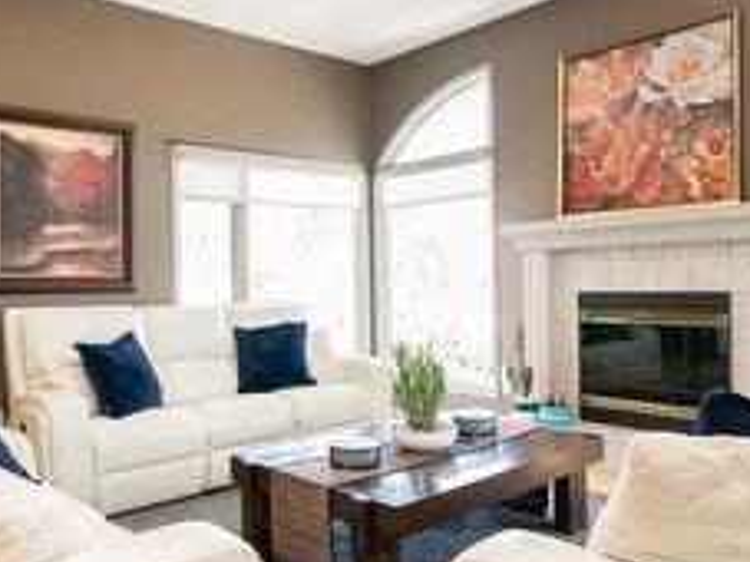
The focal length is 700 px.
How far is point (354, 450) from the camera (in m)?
2.563
